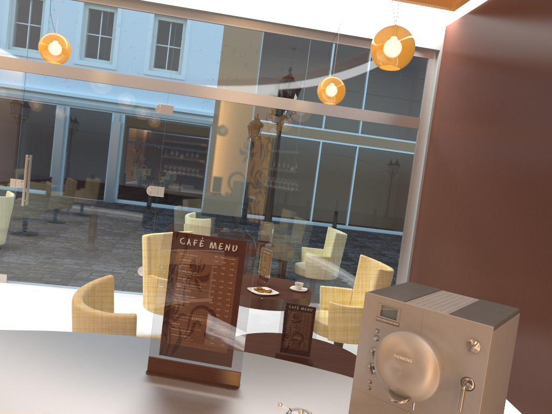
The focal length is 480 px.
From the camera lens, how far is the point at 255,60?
231 inches

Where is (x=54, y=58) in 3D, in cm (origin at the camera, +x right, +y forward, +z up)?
(-214, 461, 143)

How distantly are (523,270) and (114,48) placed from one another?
492cm

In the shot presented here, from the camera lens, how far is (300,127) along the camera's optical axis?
5.99 metres

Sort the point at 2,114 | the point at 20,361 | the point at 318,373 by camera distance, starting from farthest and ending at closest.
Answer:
the point at 2,114 > the point at 318,373 > the point at 20,361

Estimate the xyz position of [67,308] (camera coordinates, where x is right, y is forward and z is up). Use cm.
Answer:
(-222, 509, -108)

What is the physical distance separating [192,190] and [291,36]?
2252 millimetres

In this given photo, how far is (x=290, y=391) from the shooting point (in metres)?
1.29

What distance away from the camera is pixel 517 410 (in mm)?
3897

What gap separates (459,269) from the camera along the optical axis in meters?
4.99

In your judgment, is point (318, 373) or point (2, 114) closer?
point (318, 373)

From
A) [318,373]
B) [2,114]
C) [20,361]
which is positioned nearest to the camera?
[20,361]

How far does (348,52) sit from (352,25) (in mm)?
324

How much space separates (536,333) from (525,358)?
9.6 inches

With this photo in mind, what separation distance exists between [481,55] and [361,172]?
191cm

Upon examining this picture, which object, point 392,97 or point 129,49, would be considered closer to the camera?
point 129,49

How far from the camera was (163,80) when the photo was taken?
18.8ft

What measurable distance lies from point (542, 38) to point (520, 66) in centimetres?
33

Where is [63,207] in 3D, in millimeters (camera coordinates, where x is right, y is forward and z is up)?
(-2543, 5731, -3)

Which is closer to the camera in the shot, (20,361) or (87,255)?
(20,361)

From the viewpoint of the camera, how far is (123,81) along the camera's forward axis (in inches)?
224

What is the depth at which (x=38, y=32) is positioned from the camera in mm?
5540

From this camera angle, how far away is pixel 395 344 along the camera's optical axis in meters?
0.95
